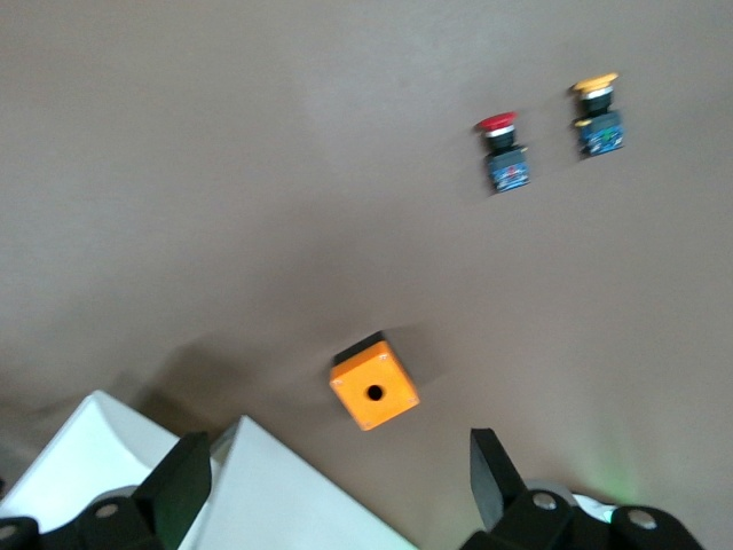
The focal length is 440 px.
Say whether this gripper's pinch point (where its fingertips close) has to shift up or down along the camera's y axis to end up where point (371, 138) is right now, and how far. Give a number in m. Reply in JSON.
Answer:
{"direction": "up", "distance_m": 0.210}

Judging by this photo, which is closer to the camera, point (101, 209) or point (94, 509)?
point (94, 509)

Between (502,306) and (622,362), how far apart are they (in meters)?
0.188

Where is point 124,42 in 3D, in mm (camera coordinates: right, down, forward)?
(-247, -236, 443)

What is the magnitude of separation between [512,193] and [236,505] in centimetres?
44.4

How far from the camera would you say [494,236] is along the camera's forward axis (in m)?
0.520

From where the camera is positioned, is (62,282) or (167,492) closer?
(167,492)

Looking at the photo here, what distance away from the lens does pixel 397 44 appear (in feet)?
1.491

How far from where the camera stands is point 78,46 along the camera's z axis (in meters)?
0.442

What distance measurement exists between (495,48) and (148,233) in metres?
0.429

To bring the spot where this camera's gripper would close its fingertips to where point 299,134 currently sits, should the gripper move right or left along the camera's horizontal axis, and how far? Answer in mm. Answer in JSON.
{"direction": "left", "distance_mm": 64}

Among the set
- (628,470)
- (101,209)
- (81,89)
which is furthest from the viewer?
(628,470)

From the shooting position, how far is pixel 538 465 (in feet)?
2.044

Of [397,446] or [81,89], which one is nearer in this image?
[81,89]

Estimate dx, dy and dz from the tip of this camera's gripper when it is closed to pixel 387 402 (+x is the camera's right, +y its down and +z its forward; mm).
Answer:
(32, 85, 346)

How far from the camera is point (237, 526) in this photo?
420mm

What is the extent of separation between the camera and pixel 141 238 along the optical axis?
19.81 inches

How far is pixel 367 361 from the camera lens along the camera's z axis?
49.4cm

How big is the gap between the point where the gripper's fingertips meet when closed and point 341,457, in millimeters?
477

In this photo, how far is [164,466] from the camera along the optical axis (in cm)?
12.4

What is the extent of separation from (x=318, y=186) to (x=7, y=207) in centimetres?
34.5

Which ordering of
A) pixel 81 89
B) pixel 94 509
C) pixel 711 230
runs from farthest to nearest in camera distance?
pixel 711 230 → pixel 81 89 → pixel 94 509

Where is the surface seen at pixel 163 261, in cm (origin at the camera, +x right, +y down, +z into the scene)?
(-23.9, -1.7, 51.2)

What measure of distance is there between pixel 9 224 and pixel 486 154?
53.7 cm

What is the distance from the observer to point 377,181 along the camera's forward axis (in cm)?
49.5

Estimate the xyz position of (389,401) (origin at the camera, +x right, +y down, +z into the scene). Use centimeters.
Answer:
(2.4, 14.3, 50.9)

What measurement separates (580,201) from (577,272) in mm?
87
